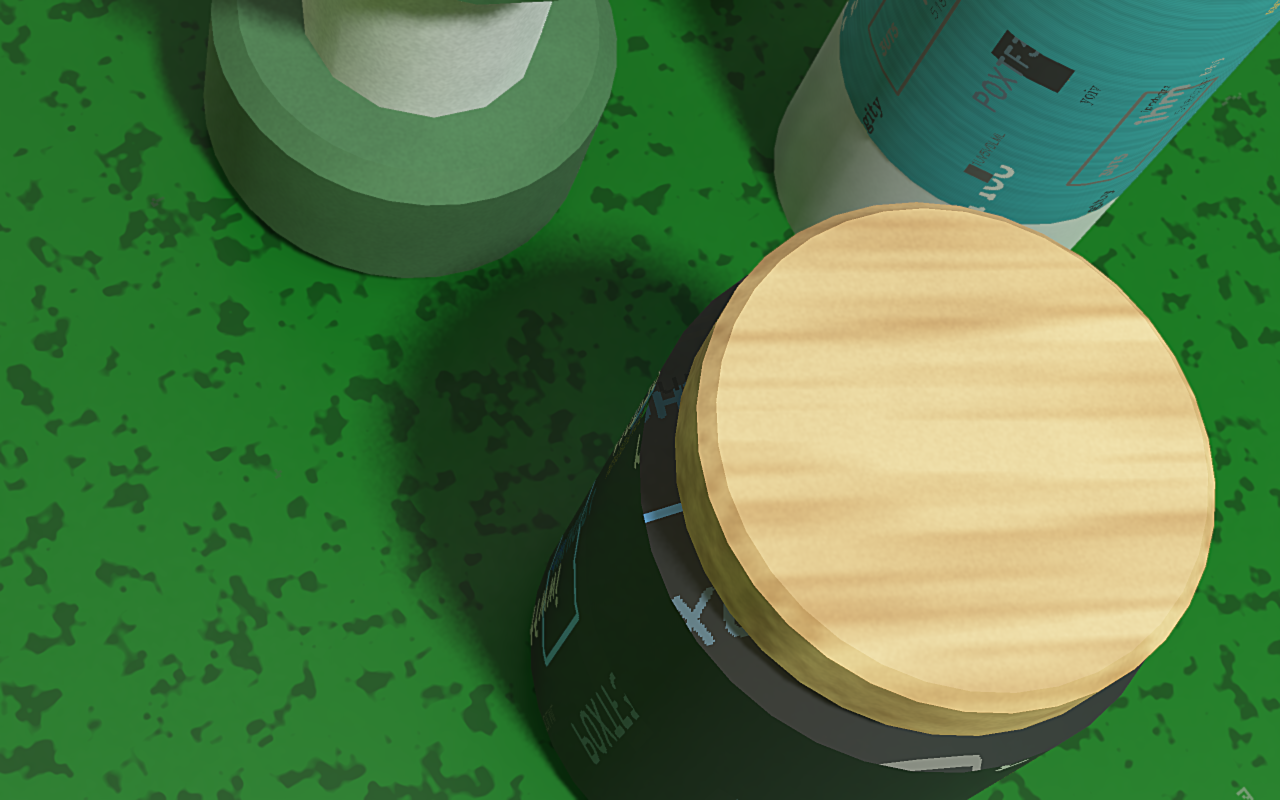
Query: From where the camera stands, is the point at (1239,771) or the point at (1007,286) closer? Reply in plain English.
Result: Going with the point at (1007,286).
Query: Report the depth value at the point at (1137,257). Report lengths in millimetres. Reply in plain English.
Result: 413 millimeters.
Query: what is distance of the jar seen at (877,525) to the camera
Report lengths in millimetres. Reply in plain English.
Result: The camera is 259 millimeters from the jar seen at (877,525).
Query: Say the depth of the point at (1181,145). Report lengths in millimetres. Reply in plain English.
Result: I'd estimate 427 millimeters.
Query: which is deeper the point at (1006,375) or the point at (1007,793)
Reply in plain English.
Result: The point at (1007,793) is further.
